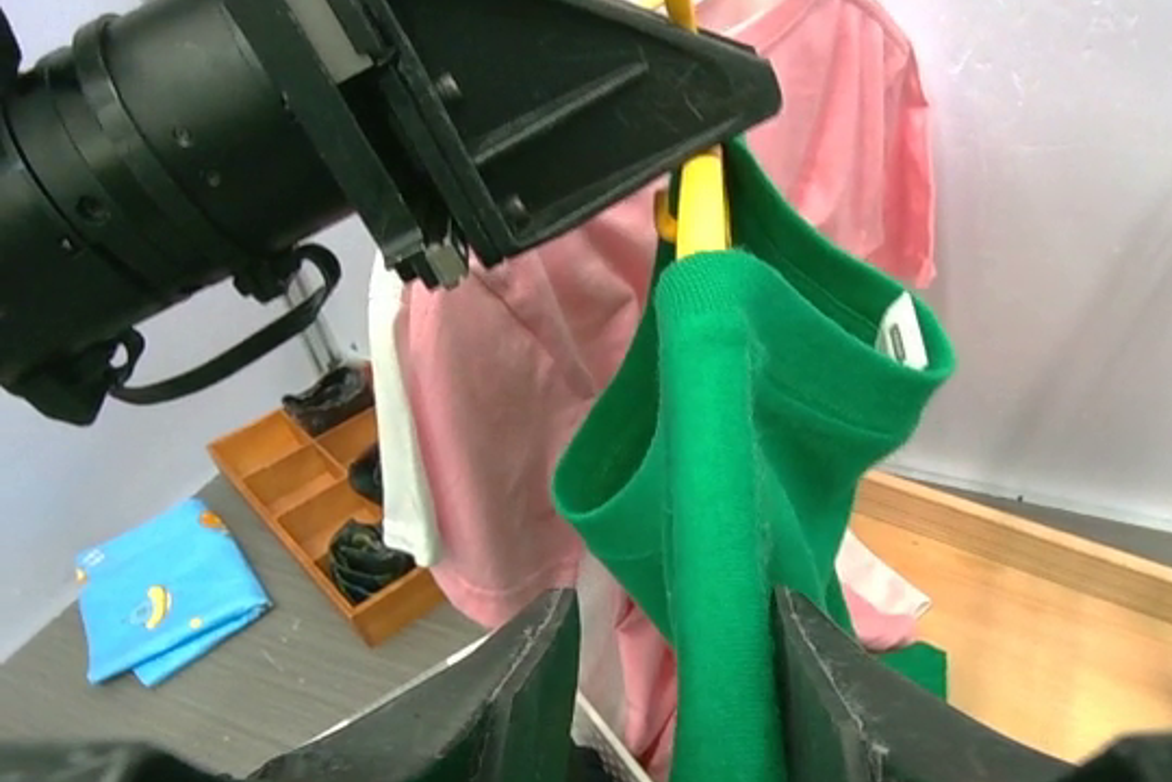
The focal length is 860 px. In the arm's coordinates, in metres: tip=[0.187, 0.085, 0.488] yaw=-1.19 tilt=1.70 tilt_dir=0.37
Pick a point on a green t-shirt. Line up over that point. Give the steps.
Green t-shirt: pixel (706, 476)
Spot straight below the gripper: (670, 609)
Gap right in the image ≈ 0.009 m
Gap up in the image ≈ 0.007 m
Image right, in the arm's axes = (cos(yaw), sin(yaw)) = (cos(-1.19), sin(-1.19)) = (0.372, -0.928)
Image up, in the arm's axes = (-sin(yaw), cos(yaw)) = (0.928, 0.372)
Move = gap right × image right + gap up × image up = 0.009 × (0.372, -0.928) + 0.007 × (0.928, 0.372) = (0.010, -0.006) m
New position = tip + move = (0.187, 0.085) + (0.010, -0.006) = (0.197, 0.079) m
Distance to move = √(0.010² + (-0.006)²) = 0.012 m
Already lined up (within 0.02 m)? 0.012 < 0.02, so yes
